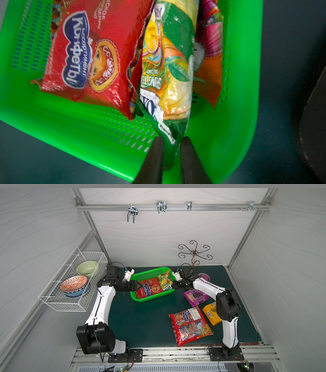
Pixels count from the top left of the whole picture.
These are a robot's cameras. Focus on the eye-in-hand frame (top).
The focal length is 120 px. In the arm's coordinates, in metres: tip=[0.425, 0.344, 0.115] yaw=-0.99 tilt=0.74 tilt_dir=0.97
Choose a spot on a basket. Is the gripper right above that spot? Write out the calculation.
Basket: pixel (242, 90)
Going straight down, the gripper lands at: (166, 145)
Offset right in the image ≈ 0.057 m
Offset up in the image ≈ 0.039 m
Image right, in the arm's axes = (cos(yaw), sin(yaw)) = (cos(-0.99), sin(-0.99)) = (0.549, -0.836)
Image up, in the arm's axes = (-sin(yaw), cos(yaw)) = (0.836, 0.549)
Move = offset right · image right + offset up · image up = 0.057 · (0.549, -0.836) + 0.039 · (0.836, 0.549) = (0.064, -0.026) m
New position = tip + move = (0.425, 0.344) + (0.064, -0.026) = (0.489, 0.318) m
Distance to move = √(0.064² + (-0.026)²) = 0.069 m
Lined up (within 0.02 m)? 0.069 ≥ 0.02, so no
